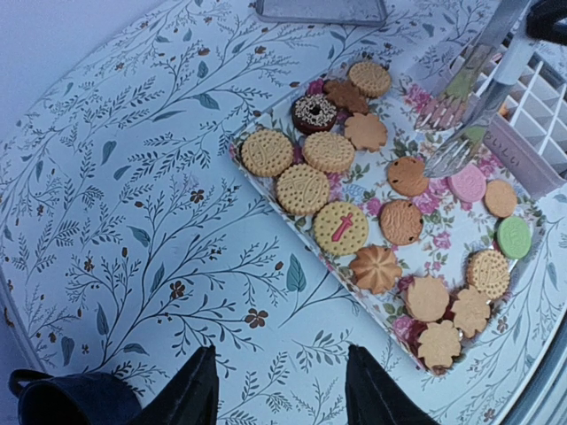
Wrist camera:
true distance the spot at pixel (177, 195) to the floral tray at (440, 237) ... 255 millimetres
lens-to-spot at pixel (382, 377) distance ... 70 millimetres
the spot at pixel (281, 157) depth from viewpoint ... 275 millimetres
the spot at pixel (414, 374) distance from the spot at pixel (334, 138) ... 229 millimetres
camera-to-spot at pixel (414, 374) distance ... 221 millimetres
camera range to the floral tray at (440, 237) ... 253 millimetres
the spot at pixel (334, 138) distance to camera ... 277 millimetres
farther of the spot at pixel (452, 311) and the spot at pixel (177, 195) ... the spot at pixel (177, 195)
